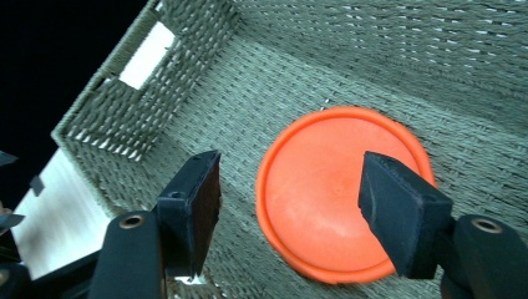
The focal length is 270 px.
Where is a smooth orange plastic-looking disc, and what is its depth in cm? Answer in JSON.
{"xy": [339, 192], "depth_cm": 23.3}
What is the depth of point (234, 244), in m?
0.275
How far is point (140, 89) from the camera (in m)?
0.323
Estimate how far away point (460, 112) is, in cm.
22.5
